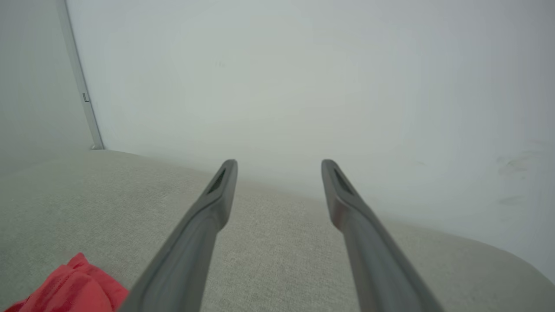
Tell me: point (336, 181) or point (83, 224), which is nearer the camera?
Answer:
Of point (336, 181) and point (83, 224), the shallower in depth is point (336, 181).
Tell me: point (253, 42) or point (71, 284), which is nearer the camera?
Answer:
Of point (253, 42) and point (71, 284), the shallower in depth is point (71, 284).
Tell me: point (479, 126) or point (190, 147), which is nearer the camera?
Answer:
Of point (479, 126) and point (190, 147), the shallower in depth is point (479, 126).
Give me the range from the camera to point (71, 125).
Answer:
In camera coordinates, point (71, 125) has a depth of 839 mm.
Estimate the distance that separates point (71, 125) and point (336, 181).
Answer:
Point (71, 125) and point (336, 181) are 1152 mm apart.
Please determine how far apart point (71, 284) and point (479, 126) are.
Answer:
Point (71, 284) and point (479, 126) sit about 712 mm from each other.
